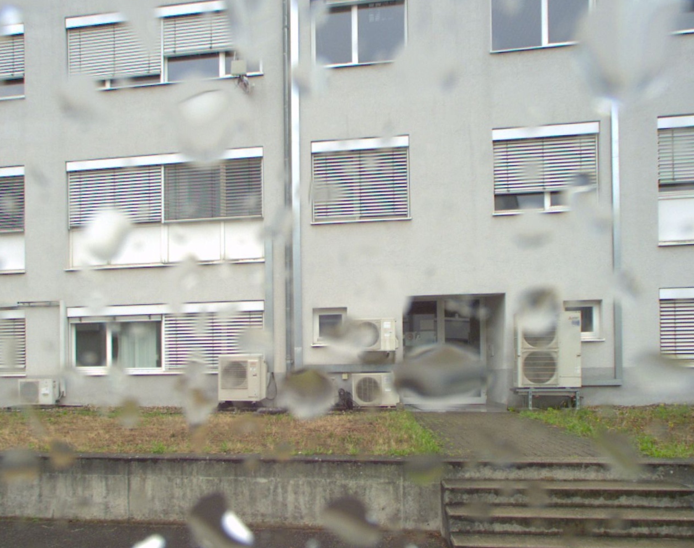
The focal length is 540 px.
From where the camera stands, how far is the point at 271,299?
420 inches

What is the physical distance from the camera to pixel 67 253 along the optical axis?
11108 mm

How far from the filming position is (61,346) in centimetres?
1062

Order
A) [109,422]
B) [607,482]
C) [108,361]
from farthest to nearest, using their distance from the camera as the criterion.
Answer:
[108,361] > [109,422] > [607,482]

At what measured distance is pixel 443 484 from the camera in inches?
181

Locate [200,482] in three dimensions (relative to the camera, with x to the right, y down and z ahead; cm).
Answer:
(-144, 200, 488)

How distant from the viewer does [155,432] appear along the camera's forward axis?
257 inches

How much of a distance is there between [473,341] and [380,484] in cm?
944

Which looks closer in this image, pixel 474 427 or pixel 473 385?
pixel 474 427

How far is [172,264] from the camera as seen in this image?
11074 millimetres

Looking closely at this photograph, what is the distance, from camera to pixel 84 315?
10818 millimetres

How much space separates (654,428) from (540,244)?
15.2 ft

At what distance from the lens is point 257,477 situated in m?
4.91

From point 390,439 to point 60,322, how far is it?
8.19m

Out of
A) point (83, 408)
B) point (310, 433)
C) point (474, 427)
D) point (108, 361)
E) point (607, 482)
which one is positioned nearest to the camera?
point (607, 482)

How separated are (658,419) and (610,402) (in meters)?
2.29

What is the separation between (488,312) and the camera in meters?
11.9

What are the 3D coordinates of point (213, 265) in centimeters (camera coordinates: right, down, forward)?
(-276, -15, 1084)

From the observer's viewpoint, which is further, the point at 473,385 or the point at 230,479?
the point at 473,385

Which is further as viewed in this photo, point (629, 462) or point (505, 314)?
point (505, 314)

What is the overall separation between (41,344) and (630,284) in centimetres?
1169

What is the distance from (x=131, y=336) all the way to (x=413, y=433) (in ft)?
24.0

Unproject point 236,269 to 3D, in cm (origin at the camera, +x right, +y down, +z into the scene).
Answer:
(-229, -8, 1083)
